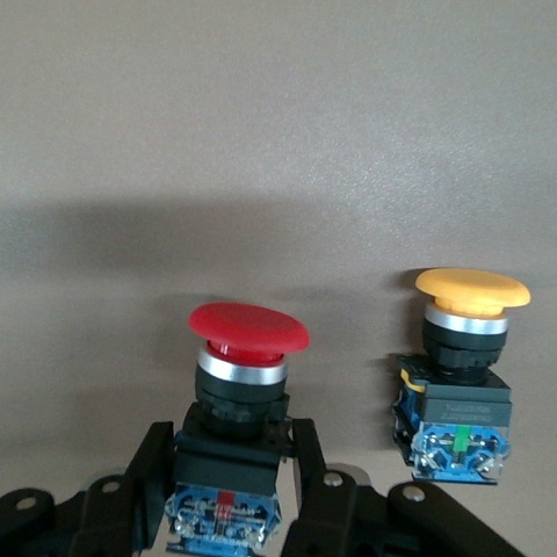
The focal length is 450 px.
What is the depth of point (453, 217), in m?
0.18
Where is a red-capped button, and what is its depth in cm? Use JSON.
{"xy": [244, 333], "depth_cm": 13.8}
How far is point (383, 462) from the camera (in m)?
0.20
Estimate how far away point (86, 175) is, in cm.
17.7
